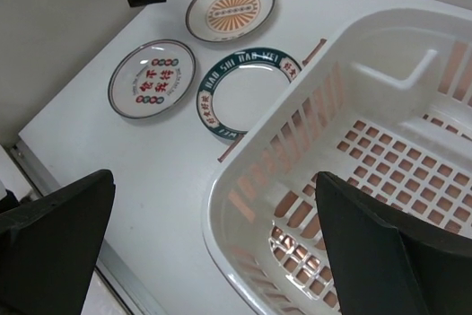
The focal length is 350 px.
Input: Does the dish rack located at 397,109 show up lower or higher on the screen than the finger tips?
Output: higher
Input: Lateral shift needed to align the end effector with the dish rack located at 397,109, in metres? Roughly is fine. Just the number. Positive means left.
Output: -0.24
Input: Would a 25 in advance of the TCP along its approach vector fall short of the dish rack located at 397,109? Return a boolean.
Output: false
